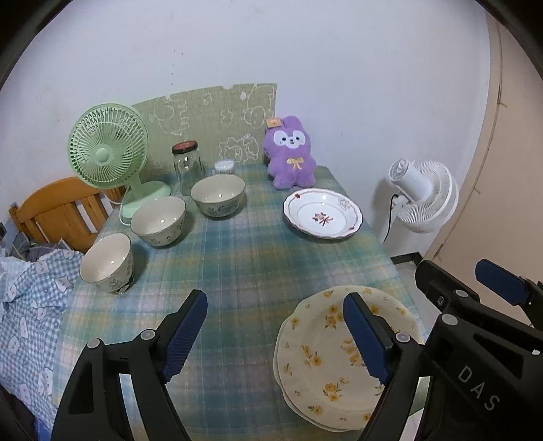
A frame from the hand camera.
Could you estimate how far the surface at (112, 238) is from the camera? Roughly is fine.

Along the camera's viewing axis, the surface at (112, 238) is 326 millimeters out.

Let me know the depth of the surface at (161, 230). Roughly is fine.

Along the camera's viewing axis, the surface at (161, 230) is 338 millimeters out.

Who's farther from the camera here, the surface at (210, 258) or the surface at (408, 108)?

Comparing the surface at (210, 258) with the surface at (408, 108), the object at greater depth is the surface at (408, 108).

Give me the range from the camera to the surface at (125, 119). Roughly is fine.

Seen from the camera, the surface at (125, 119) lies at a depth of 297 millimeters.

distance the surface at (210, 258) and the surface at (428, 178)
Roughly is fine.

Between the surface at (210, 258) and the surface at (428, 178), the distance is 753 millimeters.

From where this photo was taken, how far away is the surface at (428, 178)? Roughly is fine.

From the lens, the surface at (428, 178) is about 582 millimeters away.

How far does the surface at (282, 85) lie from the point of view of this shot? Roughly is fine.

Measured from the camera, the surface at (282, 85) is 490 millimeters away.

